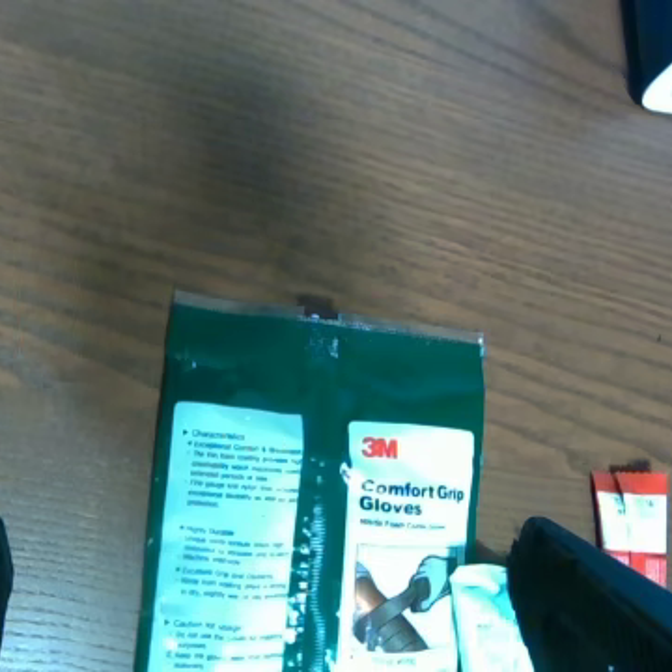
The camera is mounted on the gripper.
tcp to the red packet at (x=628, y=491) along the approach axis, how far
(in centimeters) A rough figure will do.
14
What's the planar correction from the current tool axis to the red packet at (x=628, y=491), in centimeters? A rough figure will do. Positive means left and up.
[-17, -11]
